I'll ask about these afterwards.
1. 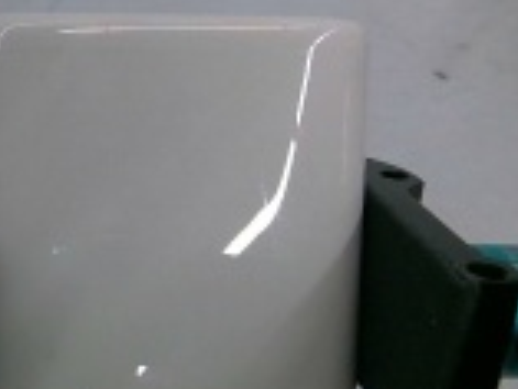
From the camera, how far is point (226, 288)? 8.8cm
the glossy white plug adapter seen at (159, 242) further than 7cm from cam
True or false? true
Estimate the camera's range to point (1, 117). 8.3cm
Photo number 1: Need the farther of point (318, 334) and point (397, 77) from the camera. point (397, 77)
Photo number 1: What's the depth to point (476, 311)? 7.7cm
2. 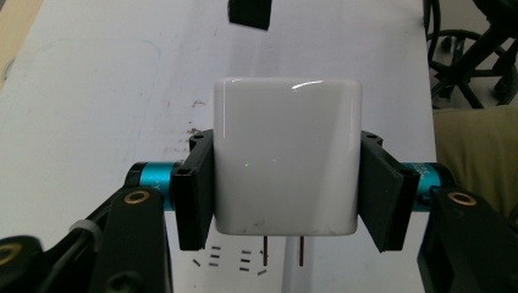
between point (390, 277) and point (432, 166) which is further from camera point (390, 277)
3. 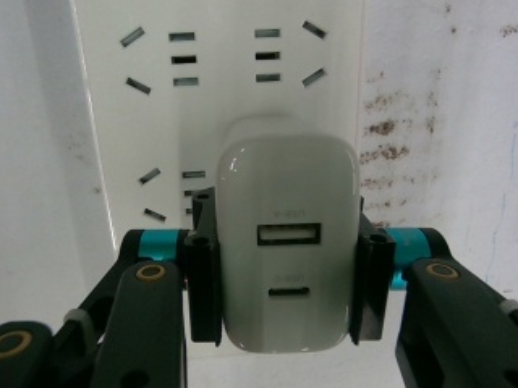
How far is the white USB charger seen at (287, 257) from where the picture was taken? 7.7cm
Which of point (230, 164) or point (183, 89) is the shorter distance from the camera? point (230, 164)
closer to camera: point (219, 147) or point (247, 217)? point (247, 217)
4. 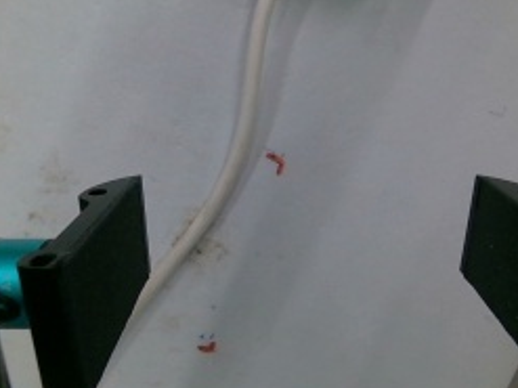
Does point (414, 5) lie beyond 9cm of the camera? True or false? true
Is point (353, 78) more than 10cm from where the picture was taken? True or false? true
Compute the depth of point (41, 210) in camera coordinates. 22.0cm
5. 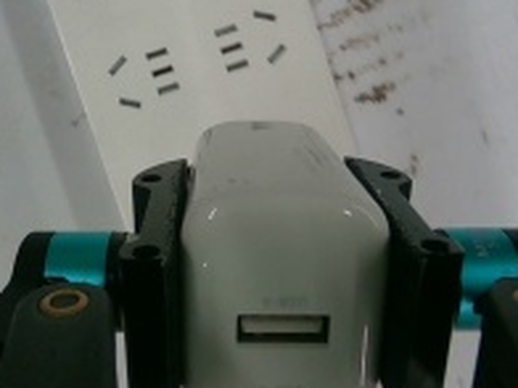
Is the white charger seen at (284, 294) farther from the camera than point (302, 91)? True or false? false
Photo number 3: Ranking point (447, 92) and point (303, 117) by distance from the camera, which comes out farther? point (447, 92)
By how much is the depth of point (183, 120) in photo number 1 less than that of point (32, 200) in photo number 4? 13.2cm
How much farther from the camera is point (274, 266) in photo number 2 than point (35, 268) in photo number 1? 12.2cm
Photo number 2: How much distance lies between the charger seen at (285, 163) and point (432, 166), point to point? 4.8cm
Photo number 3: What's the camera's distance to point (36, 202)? 13.8cm
